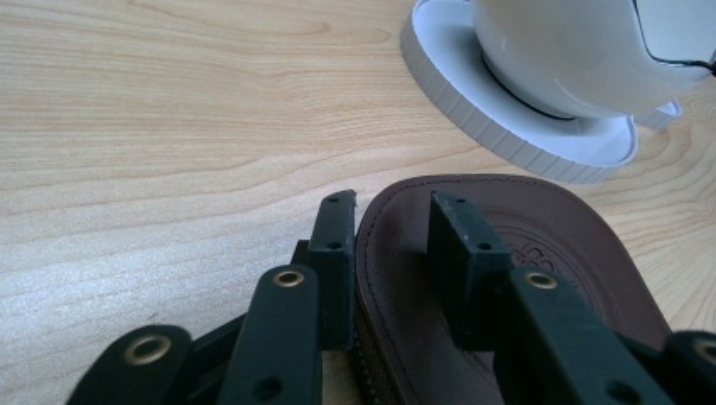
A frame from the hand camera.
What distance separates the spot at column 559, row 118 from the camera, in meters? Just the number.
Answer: 0.217
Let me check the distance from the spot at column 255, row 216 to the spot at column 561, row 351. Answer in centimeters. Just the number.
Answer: 9.8
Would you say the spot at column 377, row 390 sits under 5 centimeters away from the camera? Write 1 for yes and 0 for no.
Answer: 0
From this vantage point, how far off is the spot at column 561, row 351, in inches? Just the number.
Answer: 2.0
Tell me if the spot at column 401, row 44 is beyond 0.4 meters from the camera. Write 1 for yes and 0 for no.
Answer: 0
